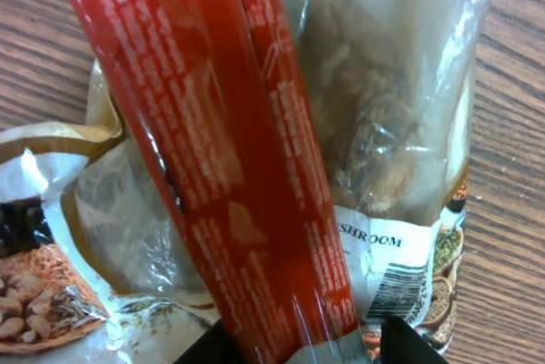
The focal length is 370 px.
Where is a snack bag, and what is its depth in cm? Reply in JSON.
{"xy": [195, 52], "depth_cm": 5.3}
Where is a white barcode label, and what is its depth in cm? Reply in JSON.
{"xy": [386, 245], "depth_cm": 8.2}
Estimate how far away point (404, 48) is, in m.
0.071
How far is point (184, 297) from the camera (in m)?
0.086
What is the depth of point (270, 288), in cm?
7.0
